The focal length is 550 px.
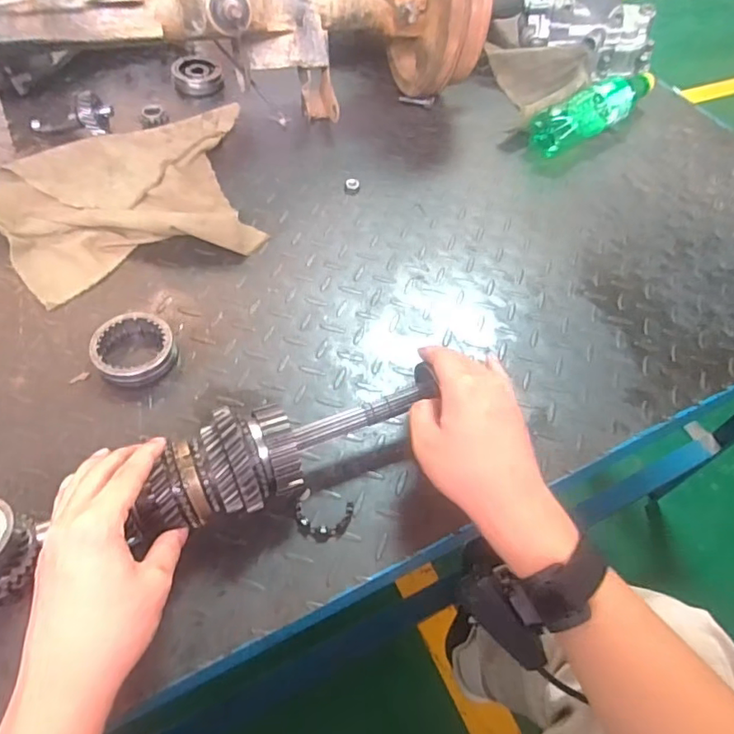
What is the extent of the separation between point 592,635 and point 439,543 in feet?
0.41

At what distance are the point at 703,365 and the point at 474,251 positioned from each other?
0.26m

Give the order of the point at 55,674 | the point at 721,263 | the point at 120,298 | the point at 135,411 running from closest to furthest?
the point at 55,674
the point at 135,411
the point at 120,298
the point at 721,263

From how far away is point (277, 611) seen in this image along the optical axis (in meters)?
0.39

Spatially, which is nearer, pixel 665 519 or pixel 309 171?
pixel 309 171

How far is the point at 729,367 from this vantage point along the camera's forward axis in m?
0.54

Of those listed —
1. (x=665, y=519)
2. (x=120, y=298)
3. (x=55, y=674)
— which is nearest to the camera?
(x=55, y=674)

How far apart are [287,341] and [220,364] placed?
0.07 m

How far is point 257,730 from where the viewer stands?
89.7cm

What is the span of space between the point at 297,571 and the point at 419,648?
2.280 feet

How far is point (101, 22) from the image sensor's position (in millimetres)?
608

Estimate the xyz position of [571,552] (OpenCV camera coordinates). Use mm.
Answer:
(128, 116, 343)

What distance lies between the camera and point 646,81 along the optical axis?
802mm

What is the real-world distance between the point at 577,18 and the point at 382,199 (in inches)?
17.75

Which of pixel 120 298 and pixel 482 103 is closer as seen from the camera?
pixel 120 298

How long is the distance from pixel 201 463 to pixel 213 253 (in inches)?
11.40

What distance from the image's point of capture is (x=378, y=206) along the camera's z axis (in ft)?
2.18

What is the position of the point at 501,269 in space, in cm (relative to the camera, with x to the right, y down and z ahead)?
(15.0, -10.9, 61.4)

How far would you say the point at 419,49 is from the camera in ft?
2.45

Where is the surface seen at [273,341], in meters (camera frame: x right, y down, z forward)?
(-0.090, -0.025, 0.530)

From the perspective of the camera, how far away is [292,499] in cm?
43.2

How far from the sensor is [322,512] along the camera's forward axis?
433mm
